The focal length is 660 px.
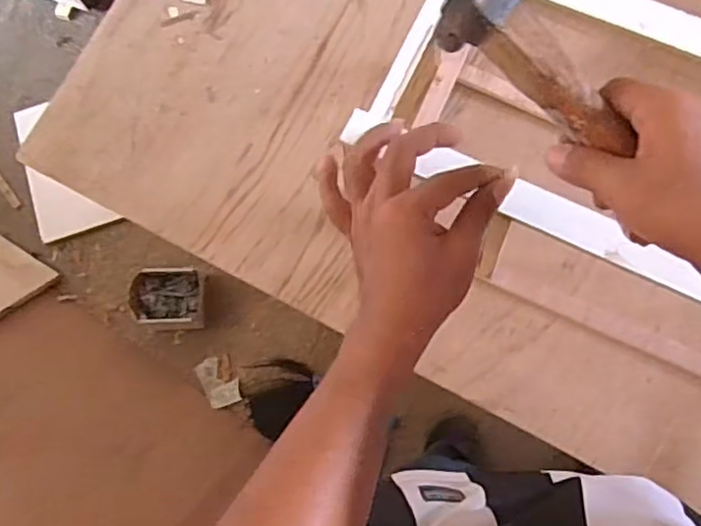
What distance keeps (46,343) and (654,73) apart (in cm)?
132.5

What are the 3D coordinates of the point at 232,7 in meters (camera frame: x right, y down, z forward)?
(-0.141, -0.306, 0.803)

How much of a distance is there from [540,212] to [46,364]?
4.249 feet

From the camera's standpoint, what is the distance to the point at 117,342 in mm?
1508

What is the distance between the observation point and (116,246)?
5.333 feet

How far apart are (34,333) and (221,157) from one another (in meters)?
0.95

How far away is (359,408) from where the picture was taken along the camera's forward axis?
40.6cm

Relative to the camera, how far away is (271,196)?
2.445 ft

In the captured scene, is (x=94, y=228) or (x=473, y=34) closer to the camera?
(x=473, y=34)

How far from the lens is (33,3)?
1.73 metres

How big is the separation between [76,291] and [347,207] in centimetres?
128.7

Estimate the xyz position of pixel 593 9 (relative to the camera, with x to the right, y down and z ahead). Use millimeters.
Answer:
(190, -198, 513)

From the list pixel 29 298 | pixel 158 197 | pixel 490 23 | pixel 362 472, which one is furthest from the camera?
pixel 29 298

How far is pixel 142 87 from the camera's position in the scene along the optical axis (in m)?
0.79

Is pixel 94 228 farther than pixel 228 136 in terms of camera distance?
Yes

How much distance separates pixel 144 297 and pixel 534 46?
1313 millimetres

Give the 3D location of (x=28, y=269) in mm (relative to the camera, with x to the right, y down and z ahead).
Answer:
(-773, 18, 1605)

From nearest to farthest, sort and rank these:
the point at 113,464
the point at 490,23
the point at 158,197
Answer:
the point at 490,23 → the point at 158,197 → the point at 113,464

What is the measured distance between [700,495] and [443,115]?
0.47 meters

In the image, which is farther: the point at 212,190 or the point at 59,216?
the point at 59,216

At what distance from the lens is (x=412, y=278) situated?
1.343 ft

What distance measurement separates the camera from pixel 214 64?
0.79 metres

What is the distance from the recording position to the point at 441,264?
1.376 ft
